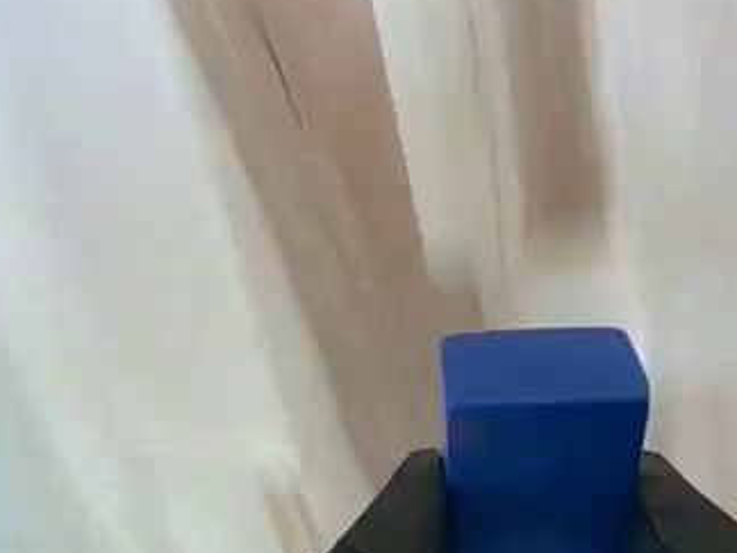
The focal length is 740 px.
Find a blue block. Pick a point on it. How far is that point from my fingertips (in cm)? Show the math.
Where the fingertips would meet: pixel (518, 492), depth ≈ 11.0 cm
Blue block: pixel (540, 506), depth ≈ 8.5 cm
Ahead = object depth − fingertip depth = 8.5 − 11.0 = -2.5 cm
Right of the fingertips ≈ 0.0 cm
Down from the fingertips ≈ -0.3 cm
Straight-line distance = √(ahead² + right² + down²) = √((-2.5)² + 0.0² + (-0.3)²) = 2.5 cm
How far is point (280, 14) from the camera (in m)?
0.150
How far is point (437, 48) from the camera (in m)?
0.152
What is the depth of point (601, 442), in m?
0.081
